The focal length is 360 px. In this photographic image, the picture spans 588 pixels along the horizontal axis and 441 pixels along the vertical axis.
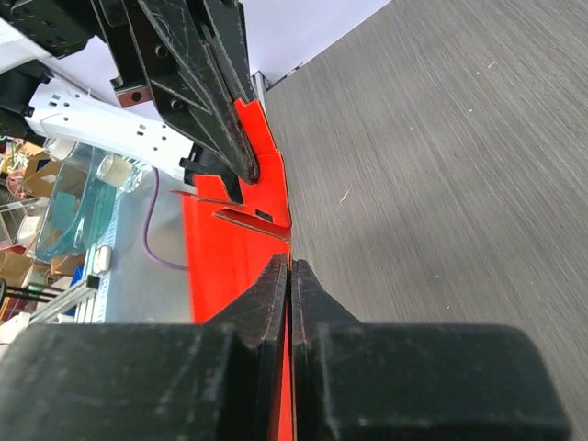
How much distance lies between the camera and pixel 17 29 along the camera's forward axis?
26.1 cm

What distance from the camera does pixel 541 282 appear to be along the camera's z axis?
12.81 inches

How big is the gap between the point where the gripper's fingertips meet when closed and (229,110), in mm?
73

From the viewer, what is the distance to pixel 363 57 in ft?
1.901

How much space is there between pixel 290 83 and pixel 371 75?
17.4cm

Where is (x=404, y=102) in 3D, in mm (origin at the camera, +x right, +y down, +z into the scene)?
(151, -163, 496)

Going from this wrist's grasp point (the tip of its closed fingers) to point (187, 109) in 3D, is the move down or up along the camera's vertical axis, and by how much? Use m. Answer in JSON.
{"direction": "up", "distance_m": 0.080}

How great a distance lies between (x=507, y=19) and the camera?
0.450m

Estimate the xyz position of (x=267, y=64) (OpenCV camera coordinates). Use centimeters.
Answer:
(-5.7, -32.0, 73.8)

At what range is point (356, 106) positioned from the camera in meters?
0.548

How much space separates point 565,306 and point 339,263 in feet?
0.768

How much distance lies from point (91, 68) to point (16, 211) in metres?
3.197

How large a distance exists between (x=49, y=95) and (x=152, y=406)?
52.7cm

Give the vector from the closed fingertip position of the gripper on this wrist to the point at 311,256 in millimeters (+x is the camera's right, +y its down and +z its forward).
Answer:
(25, 32, 340)

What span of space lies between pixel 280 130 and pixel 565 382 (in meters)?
0.511

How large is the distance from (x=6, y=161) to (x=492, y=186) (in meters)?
4.089

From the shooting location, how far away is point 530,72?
406mm

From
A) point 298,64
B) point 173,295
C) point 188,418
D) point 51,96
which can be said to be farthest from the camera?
point 298,64

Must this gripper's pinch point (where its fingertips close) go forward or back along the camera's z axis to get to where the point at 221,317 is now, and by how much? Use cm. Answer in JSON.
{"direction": "back", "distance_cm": 6.5}

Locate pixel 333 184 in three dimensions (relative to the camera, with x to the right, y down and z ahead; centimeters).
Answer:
(5.5, -5.1, 51.5)

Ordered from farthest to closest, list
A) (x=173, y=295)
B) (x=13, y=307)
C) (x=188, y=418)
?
1. (x=13, y=307)
2. (x=173, y=295)
3. (x=188, y=418)

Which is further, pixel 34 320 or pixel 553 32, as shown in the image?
pixel 34 320

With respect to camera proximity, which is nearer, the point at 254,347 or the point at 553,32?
the point at 254,347

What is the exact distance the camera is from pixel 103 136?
17.74 inches

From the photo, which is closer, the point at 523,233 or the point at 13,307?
the point at 523,233

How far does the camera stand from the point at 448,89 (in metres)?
0.462

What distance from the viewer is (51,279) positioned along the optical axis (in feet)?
9.172
